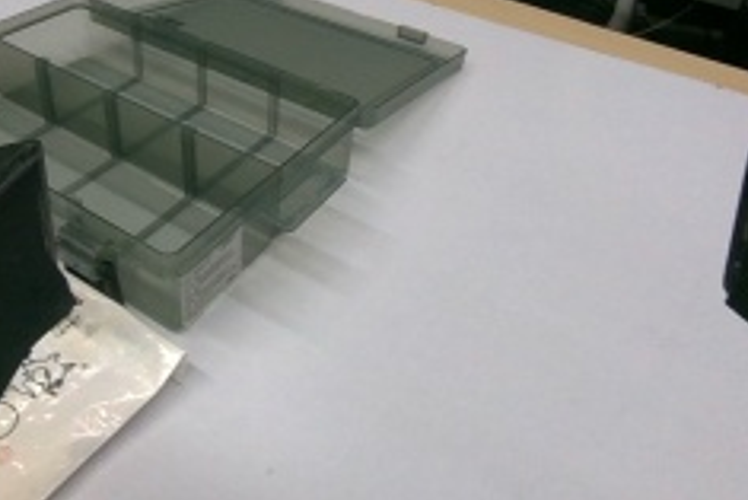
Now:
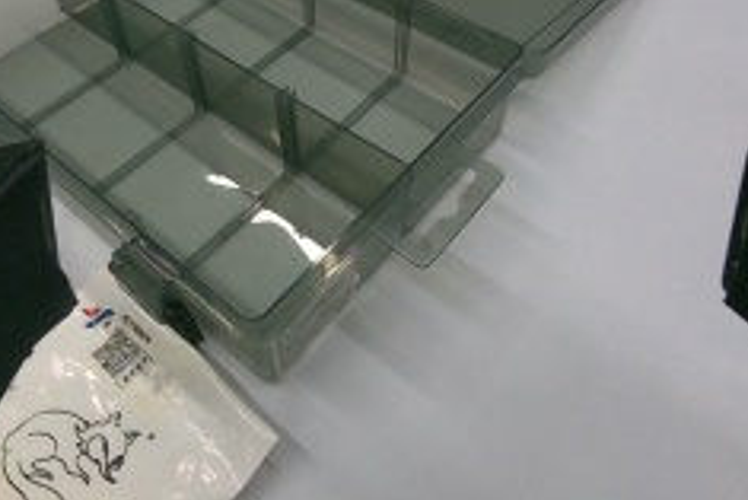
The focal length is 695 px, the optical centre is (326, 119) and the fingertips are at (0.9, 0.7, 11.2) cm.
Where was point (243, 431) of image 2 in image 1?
[157, 353]
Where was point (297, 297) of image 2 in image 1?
[202, 242]
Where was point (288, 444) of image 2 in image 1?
[190, 369]
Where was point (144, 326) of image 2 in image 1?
[78, 293]
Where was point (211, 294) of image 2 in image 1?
[134, 245]
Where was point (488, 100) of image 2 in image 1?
[335, 132]
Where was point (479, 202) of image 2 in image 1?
[328, 193]
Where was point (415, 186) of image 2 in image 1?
[284, 183]
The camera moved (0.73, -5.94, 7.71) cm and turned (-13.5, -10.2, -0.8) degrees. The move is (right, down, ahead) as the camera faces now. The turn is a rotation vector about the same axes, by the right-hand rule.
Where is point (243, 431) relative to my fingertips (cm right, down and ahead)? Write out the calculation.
Same point in image 1: (157, 353)
Lens distortion: small
Without the rotation = (157, 353) rotated by (13.5, 10.2, 0.8) degrees = (287, 176)
Parallax in y = 176 - 431 = -255 px
Pixels from centre = 176 - 119 = 57 px
Depth = (focal length · move down - pixels from centre · move ahead) / parallax = (695 · (-5.94) - 57 · 7.71) / (-255) = (-4128.3 - 439.47) / (-255) = -4567.77 / (-255) = 17.9 cm
Right of the camera = (x - centre x) · depth / focal length = (243 - 326) · 17.9 / 695 = -2.1 cm
Down from the camera = (y - centre y) · depth / focal length = (431 - 119) · 17.9 / 695 = 8.0 cm
From the fingertips = (right, down, depth) - fingertips = (-2.1, 8.0, 17.9) - (0.9, 0.7, 11.2) = (-3.0, 7.3, 6.7) cm
If I closed now, would that point be between the fingertips? no
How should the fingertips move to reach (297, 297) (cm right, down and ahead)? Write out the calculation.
Same point in image 1: (202, 242)
Lens distortion: small
Without the rotation = (202, 242) rotated by (13.5, 10.2, 0.8) degrees = (328, 75)
Parallax in y = 75 - 297 = -222 px
Pixels from centre = 75 - 119 = -44 px
Depth = (focal length · move down - pixels from centre · move ahead) / parallax = (695 · (-5.94) - (-44) · 7.71) / (-222) = (-4128.3 - (-339.24)) / (-222) = -3789.06 / (-222) = 17.1 cm
Right of the camera = (x - centre x) · depth / focal length = (297 - 326) · 17.1 / 695 = -0.7 cm
Down from the camera = (y - centre y) · depth / focal length = (297 - 119) · 17.1 / 695 = 4.4 cm
From the fingertips = (right, down, depth) - fingertips = (-0.7, 4.4, 17.1) - (0.9, 0.7, 11.2) = (-1.6, 3.7, 5.9) cm
If I closed now, would that point be between the fingertips? no
